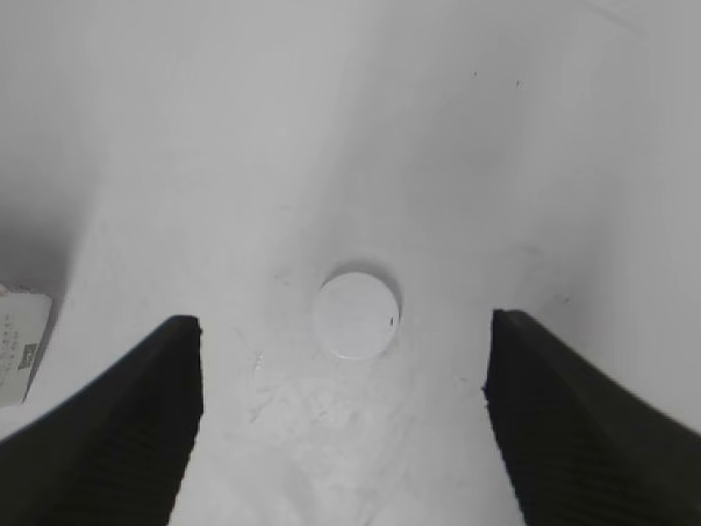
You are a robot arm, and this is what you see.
From the look of it, the surface at (97,108) is 27 cm from the camera.
From the viewpoint of this photo, the surface at (295,326) is 26 cm away.
The photo places the surface at (567,326) at a depth of 25 cm.
Seen from the camera, of the surface at (148,499) and the surface at (273,157) the further one is the surface at (273,157).
